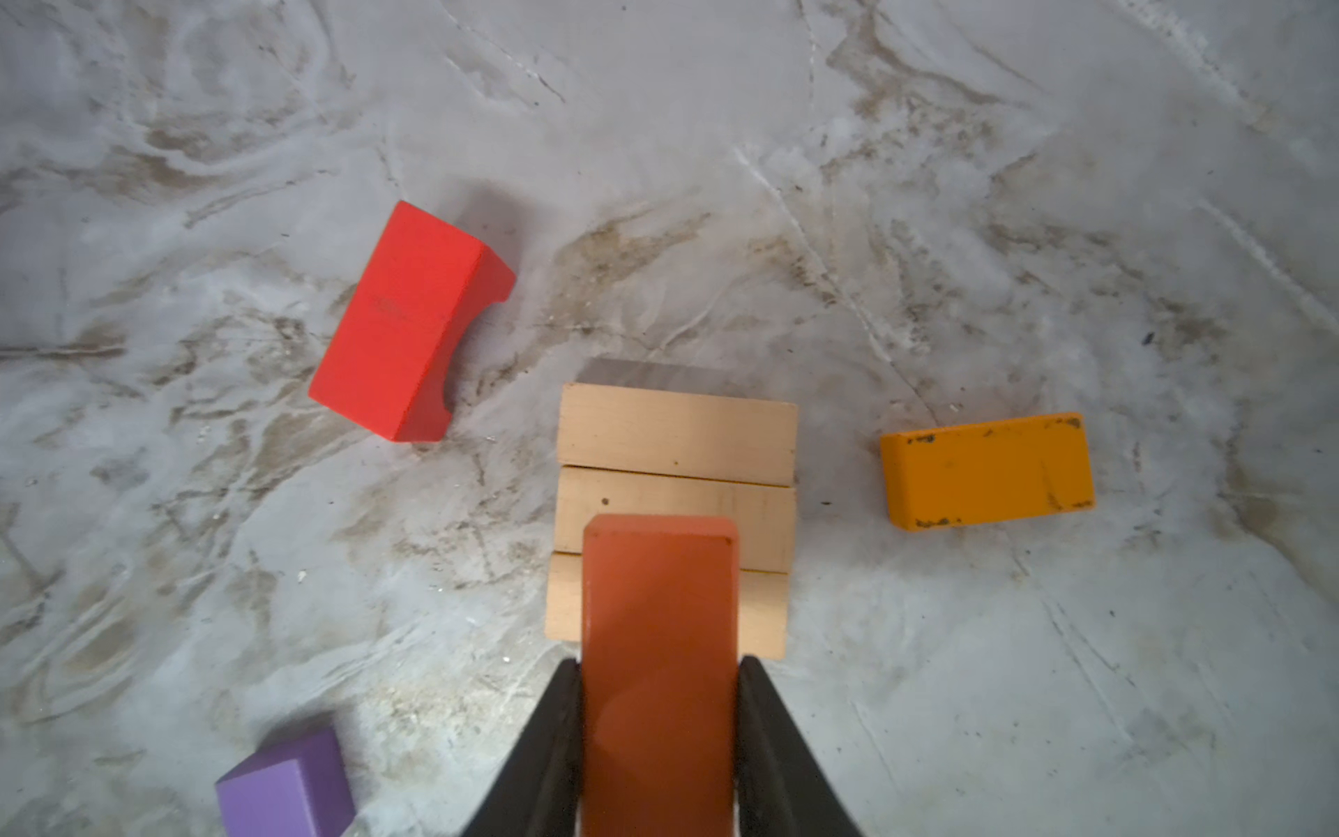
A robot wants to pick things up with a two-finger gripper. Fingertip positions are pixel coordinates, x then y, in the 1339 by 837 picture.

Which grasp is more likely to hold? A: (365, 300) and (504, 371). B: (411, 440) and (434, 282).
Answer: A

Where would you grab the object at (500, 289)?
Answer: [[388, 448], [518, 246]]

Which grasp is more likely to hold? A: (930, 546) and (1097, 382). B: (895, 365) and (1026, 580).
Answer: B

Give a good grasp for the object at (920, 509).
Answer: [[961, 387], [984, 552]]

